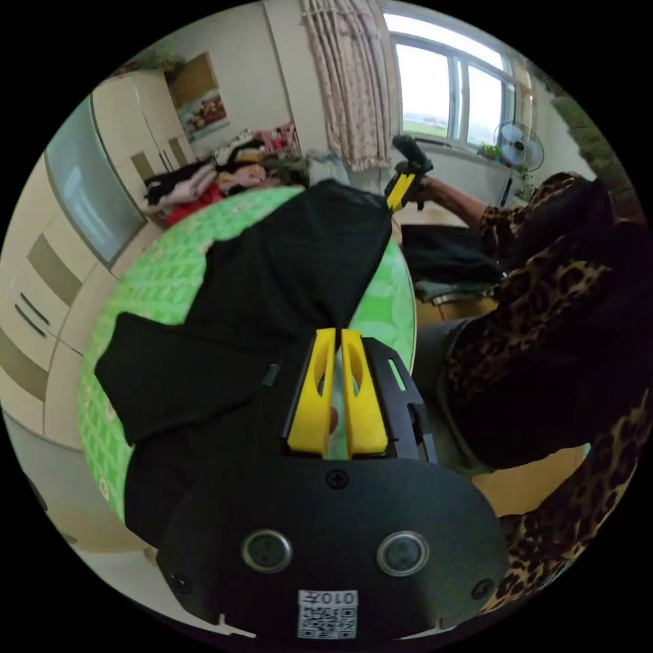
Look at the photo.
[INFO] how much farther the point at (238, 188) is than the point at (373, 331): 88.1 centimetres.
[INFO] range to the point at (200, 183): 80.1 centimetres.
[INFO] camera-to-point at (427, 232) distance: 59.4 centimetres.
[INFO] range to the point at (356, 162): 118.3 centimetres.
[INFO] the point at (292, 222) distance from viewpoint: 37.0 centimetres.
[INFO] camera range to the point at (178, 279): 38.6 centimetres.
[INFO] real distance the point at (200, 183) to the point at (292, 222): 109.0 centimetres.
